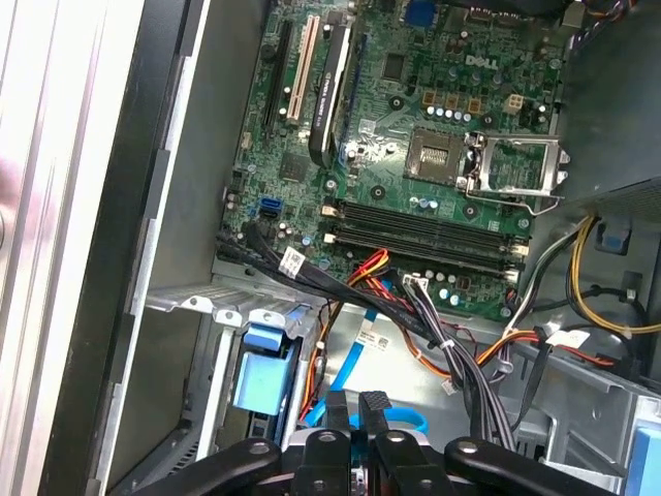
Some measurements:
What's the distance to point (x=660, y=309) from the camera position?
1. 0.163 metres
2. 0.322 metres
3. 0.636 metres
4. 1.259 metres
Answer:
2
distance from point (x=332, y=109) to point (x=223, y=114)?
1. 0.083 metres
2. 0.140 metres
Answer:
1
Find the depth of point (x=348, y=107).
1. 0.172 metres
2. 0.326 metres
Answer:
2
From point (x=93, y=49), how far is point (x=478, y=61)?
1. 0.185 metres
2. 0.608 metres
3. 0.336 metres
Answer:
3
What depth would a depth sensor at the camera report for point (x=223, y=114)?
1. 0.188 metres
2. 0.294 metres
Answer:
2
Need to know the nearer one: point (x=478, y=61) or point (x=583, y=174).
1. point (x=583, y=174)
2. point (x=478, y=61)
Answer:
1
